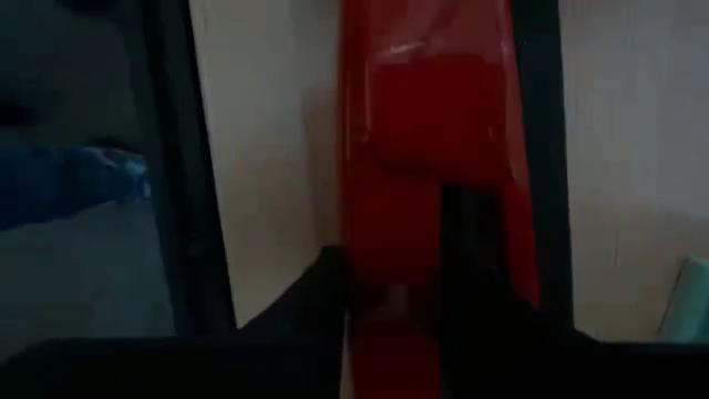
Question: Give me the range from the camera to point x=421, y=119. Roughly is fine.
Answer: 8 centimeters

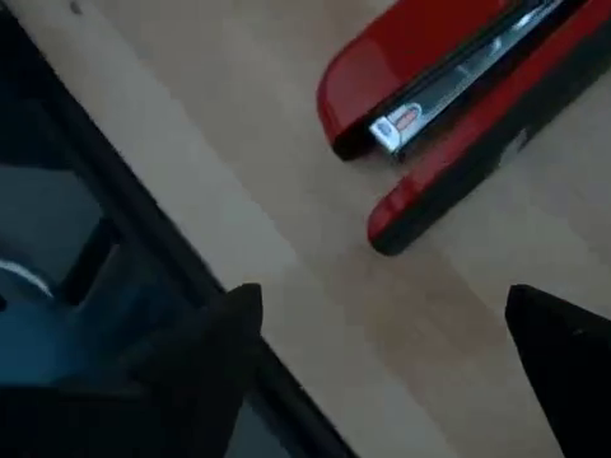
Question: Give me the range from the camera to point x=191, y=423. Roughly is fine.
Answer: 7 centimeters

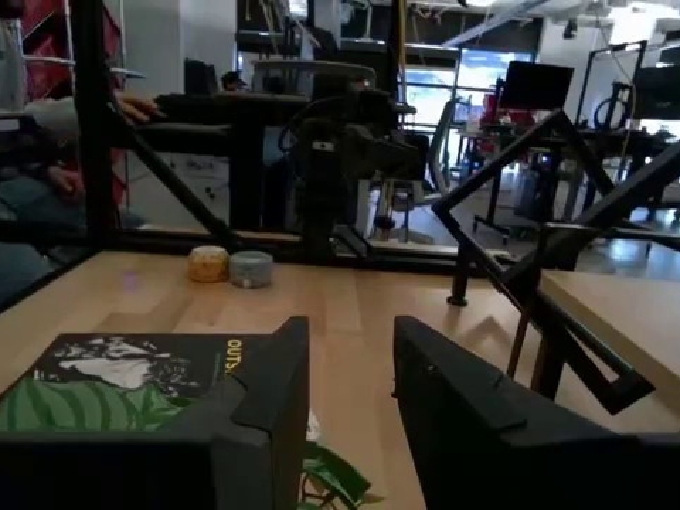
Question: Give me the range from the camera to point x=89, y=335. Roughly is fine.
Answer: 46 centimeters

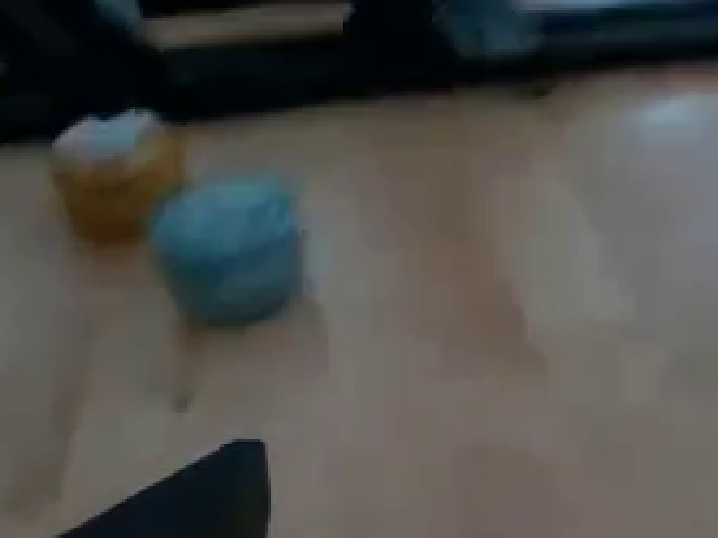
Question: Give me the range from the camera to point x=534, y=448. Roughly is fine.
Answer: 28 centimeters

